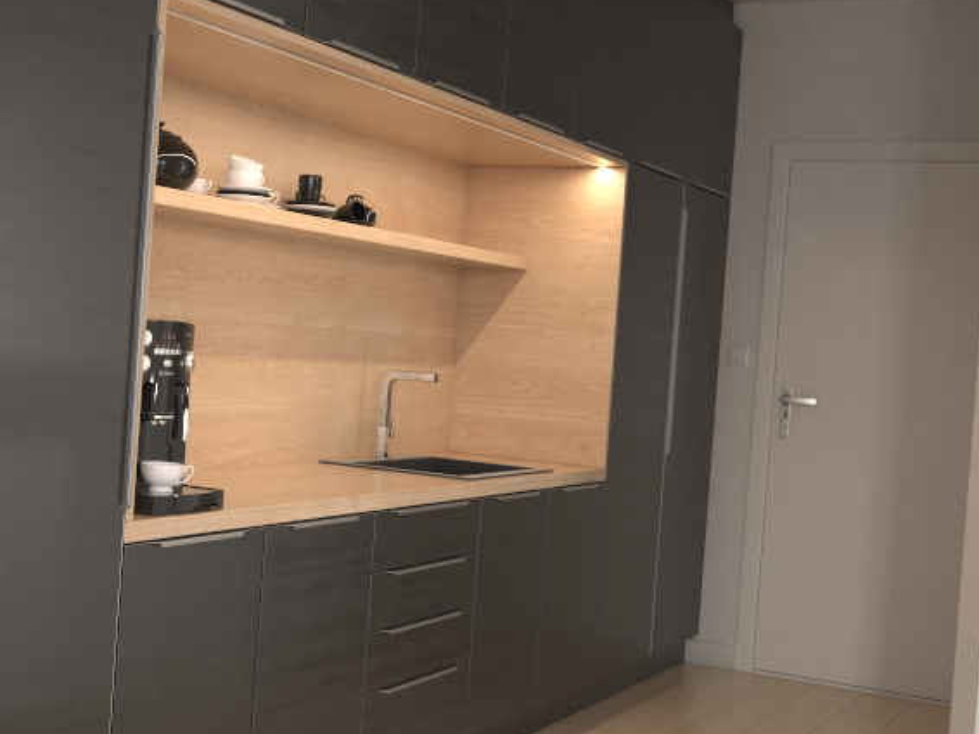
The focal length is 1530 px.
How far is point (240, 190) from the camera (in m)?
3.97
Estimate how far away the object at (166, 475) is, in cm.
323.7
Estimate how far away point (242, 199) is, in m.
3.97
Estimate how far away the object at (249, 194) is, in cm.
398.3
